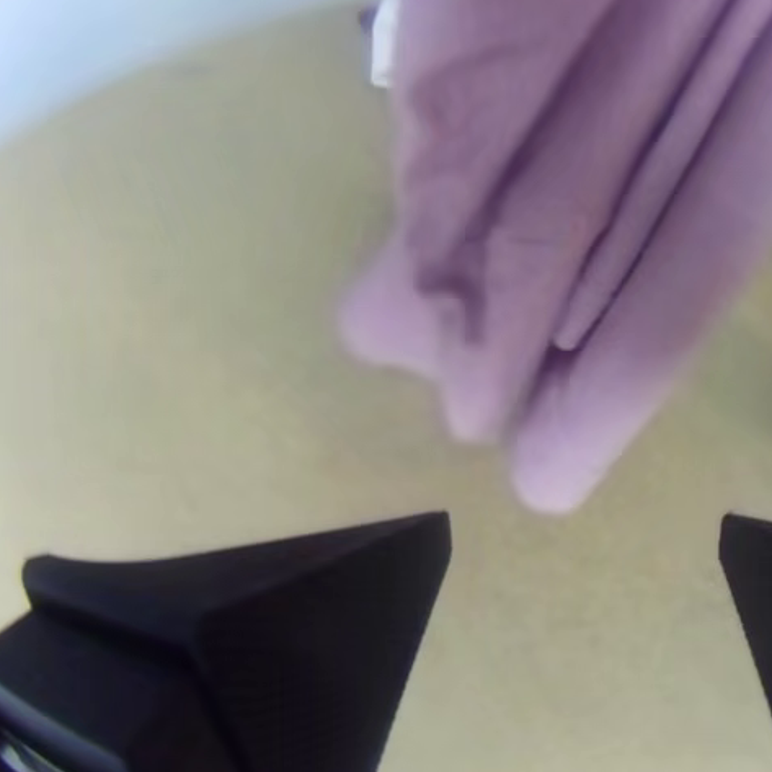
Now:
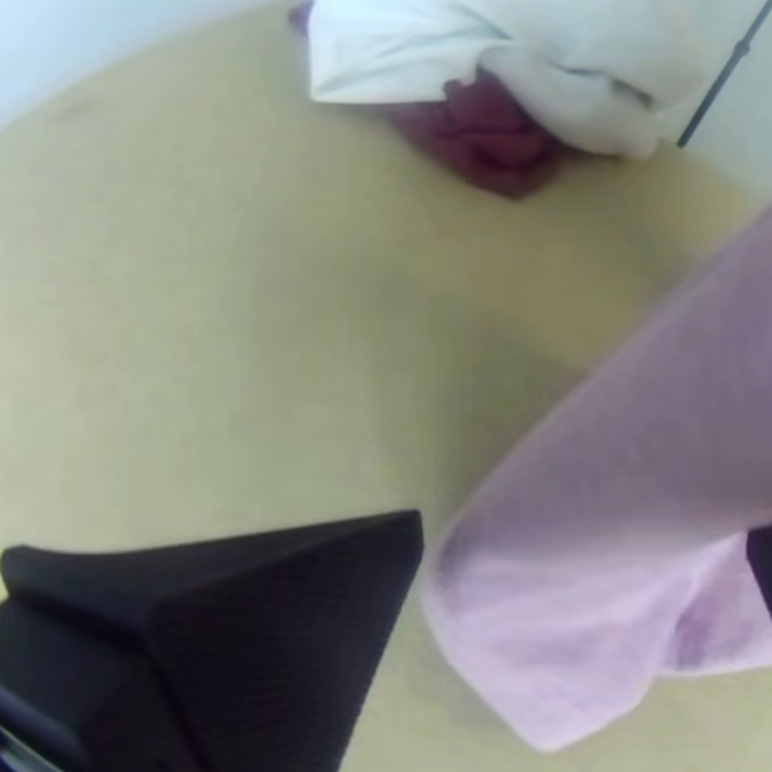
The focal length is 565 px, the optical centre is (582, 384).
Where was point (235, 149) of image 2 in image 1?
[316, 115]
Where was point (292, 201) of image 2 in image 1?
[353, 153]
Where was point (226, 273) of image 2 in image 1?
[303, 190]
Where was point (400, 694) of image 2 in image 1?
[363, 430]
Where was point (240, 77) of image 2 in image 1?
[322, 64]
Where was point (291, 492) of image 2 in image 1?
[325, 311]
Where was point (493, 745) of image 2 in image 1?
[414, 475]
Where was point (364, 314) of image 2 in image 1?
[391, 224]
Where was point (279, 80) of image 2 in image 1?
[351, 70]
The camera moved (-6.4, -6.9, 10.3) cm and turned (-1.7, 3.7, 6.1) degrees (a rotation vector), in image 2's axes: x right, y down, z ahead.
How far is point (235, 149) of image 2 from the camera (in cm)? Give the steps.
Same point in image 1: (316, 115)
Lens distortion: too large to triangulate
Estimated depth ≈ 25.2 cm
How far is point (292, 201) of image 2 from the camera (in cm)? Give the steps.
Same point in image 1: (353, 153)
Lens distortion: too large to triangulate
Estimated depth ≈ 24.7 cm
